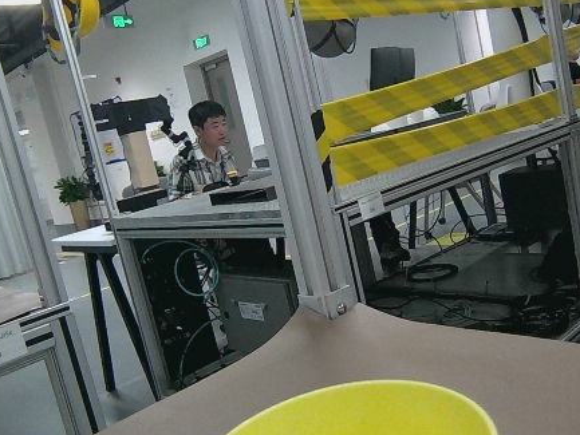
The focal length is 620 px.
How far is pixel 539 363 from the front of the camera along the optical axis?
36.1 centimetres

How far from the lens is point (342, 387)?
0.629 ft

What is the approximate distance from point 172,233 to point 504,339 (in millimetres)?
1648

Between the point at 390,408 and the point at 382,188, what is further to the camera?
the point at 382,188

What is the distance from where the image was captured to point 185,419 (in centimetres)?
40.2

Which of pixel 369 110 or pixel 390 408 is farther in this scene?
pixel 369 110

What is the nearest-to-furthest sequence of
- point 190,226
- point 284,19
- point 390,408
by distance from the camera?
point 390,408 < point 284,19 < point 190,226

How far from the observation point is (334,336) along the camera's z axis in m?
0.47

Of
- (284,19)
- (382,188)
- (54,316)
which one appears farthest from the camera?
(382,188)

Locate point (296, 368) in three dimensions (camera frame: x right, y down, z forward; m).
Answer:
(0.005, 0.105, 0.433)

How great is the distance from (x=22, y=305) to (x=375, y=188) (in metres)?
0.82

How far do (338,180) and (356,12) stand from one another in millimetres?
413

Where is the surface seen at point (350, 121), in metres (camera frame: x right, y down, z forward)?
(0.142, -0.228, 1.459)

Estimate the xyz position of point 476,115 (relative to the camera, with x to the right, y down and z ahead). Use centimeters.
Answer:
(54.7, -30.0, 179.9)

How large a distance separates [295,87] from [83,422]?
2.458 feet

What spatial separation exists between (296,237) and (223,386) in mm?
128

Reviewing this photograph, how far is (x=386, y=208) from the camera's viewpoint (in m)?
1.50

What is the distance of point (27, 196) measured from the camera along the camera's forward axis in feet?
3.13

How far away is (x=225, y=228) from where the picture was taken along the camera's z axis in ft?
5.66

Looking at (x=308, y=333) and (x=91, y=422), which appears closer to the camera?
(x=308, y=333)

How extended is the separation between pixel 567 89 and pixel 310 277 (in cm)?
190.9

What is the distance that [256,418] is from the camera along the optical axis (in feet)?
0.60

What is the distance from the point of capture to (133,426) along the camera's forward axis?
0.41m
